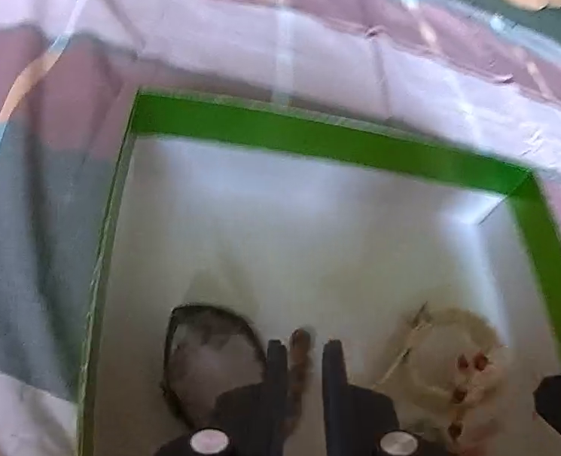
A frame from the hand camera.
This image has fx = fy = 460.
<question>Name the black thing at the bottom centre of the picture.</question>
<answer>A robot gripper</answer>
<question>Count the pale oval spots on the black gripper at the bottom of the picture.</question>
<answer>Two pale ovals</answer>
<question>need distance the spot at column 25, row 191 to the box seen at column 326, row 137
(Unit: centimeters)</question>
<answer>Approximately 19.2 cm.</answer>
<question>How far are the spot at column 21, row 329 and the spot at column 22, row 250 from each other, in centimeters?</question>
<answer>Just about 4.9 cm.</answer>
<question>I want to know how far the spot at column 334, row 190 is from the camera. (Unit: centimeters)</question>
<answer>The depth is 31.5 cm.</answer>
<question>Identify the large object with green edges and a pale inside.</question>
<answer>It is an open box with a green rim and a white interior.</answer>
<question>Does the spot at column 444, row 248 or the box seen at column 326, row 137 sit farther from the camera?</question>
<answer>I think the spot at column 444, row 248.</answer>
